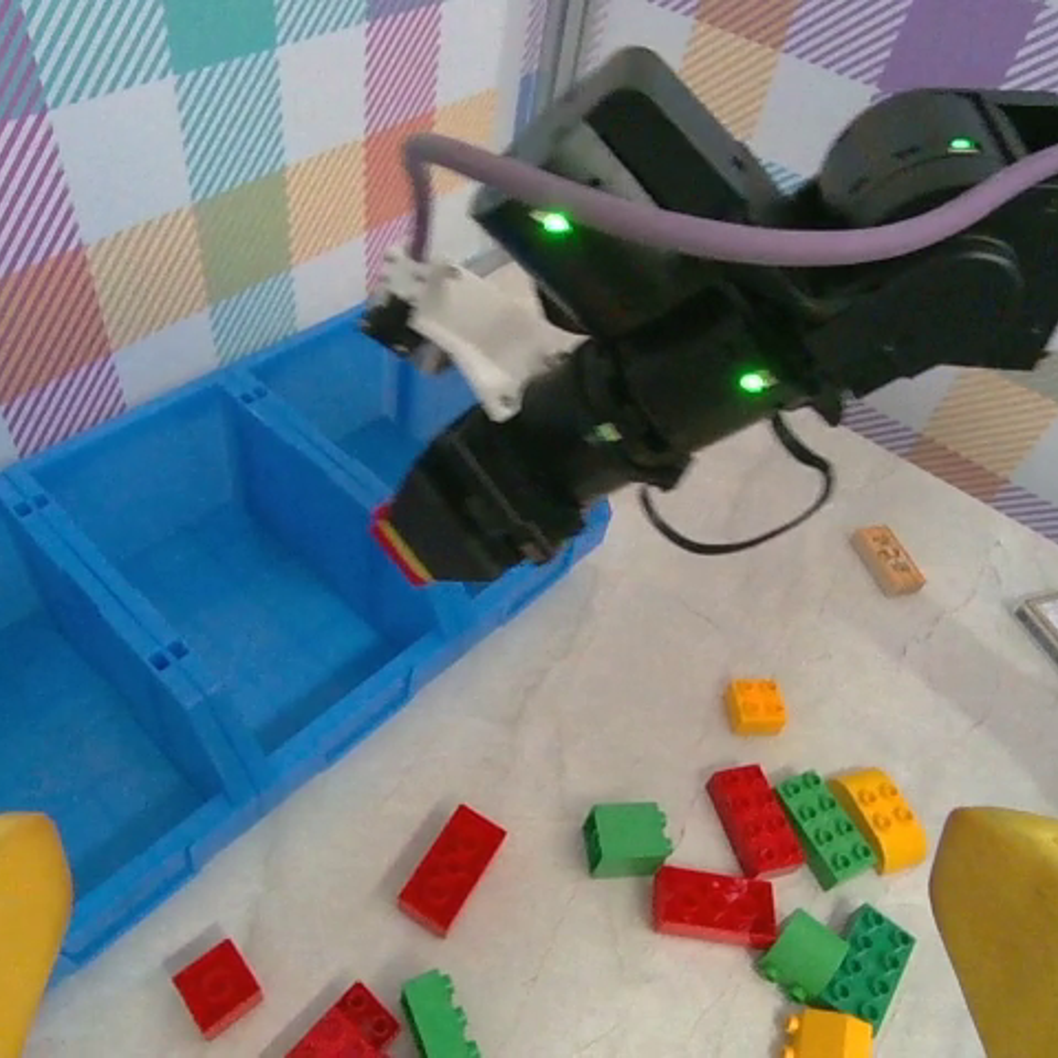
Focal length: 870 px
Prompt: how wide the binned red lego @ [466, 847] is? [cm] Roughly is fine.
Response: 3 centimeters.

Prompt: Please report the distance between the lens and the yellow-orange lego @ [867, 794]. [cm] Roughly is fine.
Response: 53 centimeters.

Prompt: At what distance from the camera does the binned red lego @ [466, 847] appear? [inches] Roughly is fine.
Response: 19 inches.

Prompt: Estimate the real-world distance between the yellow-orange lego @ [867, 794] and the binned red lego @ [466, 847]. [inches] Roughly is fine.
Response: 10 inches.

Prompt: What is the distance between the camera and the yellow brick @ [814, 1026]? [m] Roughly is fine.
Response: 0.44 meters.

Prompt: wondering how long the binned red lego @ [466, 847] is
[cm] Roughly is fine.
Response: 6 centimeters.

